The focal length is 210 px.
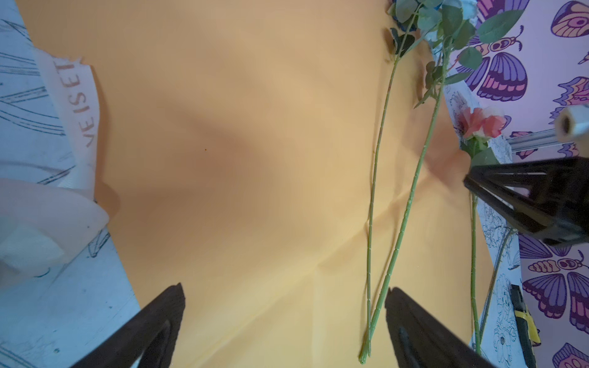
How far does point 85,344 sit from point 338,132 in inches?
10.25

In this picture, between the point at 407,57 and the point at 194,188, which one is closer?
the point at 194,188

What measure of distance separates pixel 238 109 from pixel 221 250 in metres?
0.111

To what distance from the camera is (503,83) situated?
547 mm

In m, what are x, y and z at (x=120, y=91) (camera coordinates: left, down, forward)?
(0.118, -0.059, 0.134)

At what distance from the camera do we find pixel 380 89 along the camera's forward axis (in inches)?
12.26

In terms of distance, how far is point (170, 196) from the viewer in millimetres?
144

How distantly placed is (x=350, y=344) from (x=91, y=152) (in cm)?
27.0

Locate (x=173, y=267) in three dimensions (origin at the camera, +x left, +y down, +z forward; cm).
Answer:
(8.4, 5.4, 14.1)

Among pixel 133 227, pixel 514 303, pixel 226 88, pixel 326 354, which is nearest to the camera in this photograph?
pixel 133 227

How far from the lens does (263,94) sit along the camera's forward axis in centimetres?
19.7

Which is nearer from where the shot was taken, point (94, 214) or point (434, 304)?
point (94, 214)

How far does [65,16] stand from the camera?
0.398ft

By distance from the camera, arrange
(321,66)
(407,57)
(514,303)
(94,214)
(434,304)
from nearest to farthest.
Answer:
(94,214), (321,66), (434,304), (407,57), (514,303)

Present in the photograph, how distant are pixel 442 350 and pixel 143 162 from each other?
174 mm

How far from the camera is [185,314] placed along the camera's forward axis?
0.142 m

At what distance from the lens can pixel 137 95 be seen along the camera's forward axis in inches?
5.47

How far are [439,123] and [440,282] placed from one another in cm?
26.6

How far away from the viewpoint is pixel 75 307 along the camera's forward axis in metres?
0.112

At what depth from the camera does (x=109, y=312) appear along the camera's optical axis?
0.120 meters

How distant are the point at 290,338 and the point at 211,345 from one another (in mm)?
69

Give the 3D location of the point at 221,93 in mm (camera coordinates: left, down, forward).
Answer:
(63, -73, 174)

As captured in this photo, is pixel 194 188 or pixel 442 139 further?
pixel 442 139
